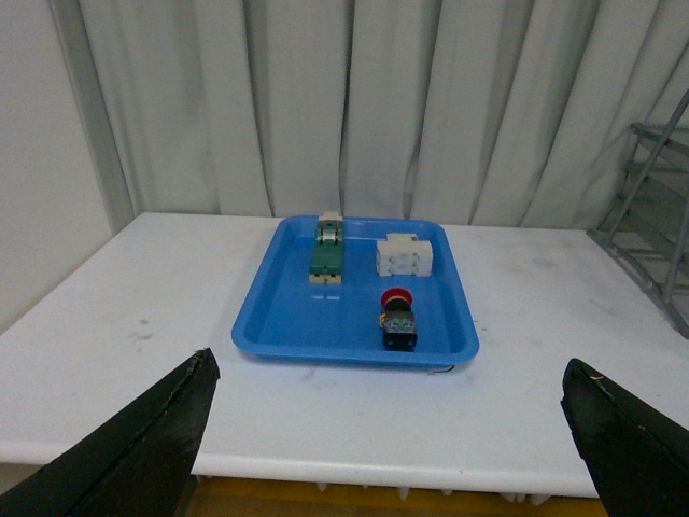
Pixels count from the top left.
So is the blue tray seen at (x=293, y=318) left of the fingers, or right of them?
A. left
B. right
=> A.
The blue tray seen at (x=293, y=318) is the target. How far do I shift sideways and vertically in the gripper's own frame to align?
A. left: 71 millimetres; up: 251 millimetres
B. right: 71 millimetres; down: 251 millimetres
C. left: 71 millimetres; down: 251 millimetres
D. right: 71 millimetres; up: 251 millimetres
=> C.
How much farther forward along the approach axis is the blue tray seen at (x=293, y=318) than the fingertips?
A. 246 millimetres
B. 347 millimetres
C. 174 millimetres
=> B.
